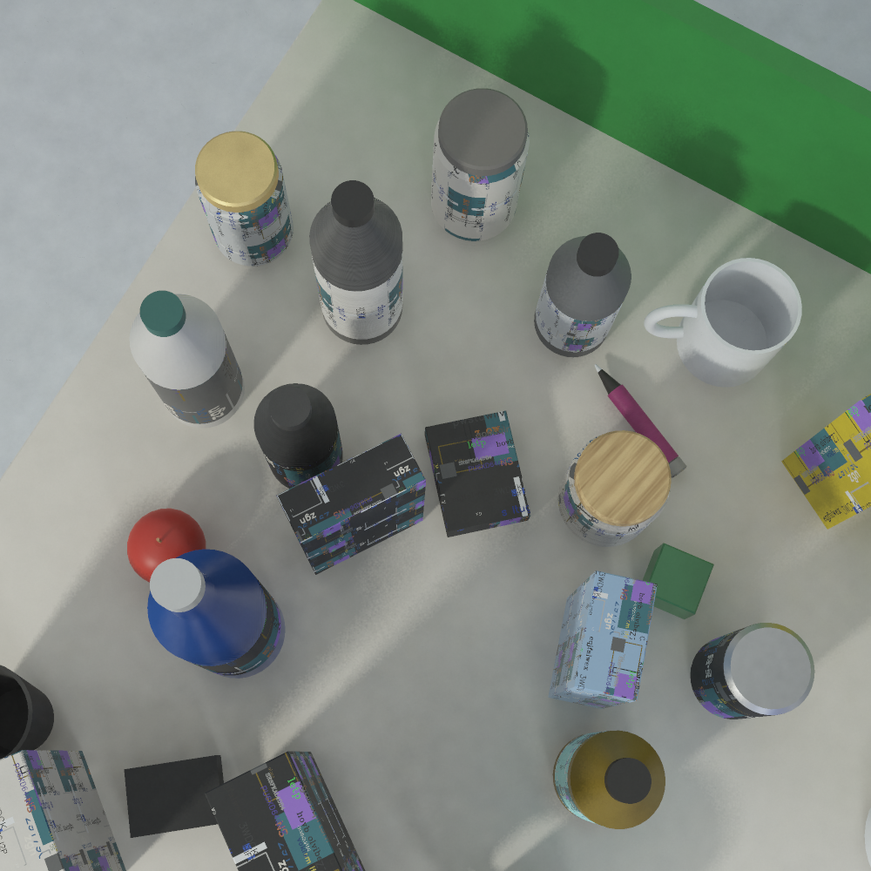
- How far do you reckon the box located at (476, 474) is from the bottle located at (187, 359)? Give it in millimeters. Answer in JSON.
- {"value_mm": 258}
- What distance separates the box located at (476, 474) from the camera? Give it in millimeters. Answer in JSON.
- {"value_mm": 1068}
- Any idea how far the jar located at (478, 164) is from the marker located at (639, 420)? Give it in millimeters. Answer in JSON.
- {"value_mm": 254}
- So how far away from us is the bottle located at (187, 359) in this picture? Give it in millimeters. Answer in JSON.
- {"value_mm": 951}
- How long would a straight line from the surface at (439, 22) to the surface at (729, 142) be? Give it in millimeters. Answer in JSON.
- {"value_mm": 277}
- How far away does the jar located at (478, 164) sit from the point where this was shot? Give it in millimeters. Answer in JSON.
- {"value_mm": 1007}
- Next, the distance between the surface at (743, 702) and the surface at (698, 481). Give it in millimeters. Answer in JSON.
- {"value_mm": 221}
